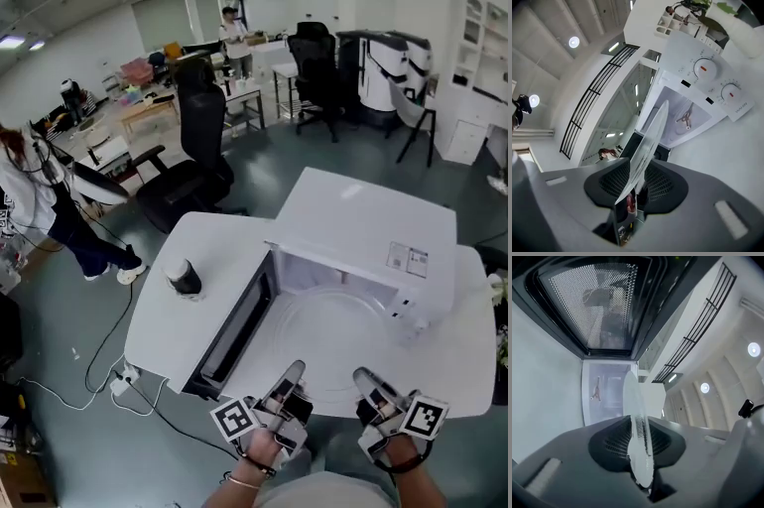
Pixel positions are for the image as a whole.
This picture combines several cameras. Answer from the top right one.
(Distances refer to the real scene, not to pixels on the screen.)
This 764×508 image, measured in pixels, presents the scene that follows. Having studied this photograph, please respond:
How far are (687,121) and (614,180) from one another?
37.1 cm

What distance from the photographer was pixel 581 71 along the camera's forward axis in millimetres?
2612

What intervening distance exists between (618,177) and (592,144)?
12.023 feet

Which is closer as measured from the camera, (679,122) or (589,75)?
(679,122)

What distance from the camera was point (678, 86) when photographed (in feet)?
0.52

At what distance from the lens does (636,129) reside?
395 mm

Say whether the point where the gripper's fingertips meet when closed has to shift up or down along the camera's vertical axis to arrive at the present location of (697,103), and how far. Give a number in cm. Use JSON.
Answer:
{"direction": "up", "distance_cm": 11.0}

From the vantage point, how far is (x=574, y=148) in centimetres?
243.8

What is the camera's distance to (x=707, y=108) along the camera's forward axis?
0.16 metres

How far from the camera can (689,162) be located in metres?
0.23

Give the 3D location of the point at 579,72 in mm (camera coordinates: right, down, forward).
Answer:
(-2892, -2599, 2607)

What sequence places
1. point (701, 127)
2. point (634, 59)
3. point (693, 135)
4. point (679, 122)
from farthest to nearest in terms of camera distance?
1. point (634, 59)
2. point (679, 122)
3. point (693, 135)
4. point (701, 127)

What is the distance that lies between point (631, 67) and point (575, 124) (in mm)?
3253

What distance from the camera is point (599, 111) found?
98.08 inches

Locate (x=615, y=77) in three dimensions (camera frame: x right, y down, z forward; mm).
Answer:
(-859, -1847, 2484)

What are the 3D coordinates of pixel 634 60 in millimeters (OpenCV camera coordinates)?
(-161, -2719, 2482)

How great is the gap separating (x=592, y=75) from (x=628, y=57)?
1.86 m

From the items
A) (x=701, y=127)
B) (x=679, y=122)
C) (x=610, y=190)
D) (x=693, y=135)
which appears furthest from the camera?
(x=679, y=122)

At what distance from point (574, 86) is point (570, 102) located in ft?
2.55

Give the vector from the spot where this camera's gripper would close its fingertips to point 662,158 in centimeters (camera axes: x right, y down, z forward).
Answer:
(13.8, 12.5, 27.1)

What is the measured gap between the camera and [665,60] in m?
0.10

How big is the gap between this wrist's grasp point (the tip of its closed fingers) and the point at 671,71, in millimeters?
169

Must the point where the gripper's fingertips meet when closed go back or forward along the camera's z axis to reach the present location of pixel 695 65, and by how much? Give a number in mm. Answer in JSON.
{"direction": "back", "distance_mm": 21}

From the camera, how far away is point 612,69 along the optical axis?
2.69m

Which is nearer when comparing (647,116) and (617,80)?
(647,116)

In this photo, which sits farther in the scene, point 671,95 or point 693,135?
point 671,95

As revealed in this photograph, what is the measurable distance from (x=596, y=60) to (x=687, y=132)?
4581 mm
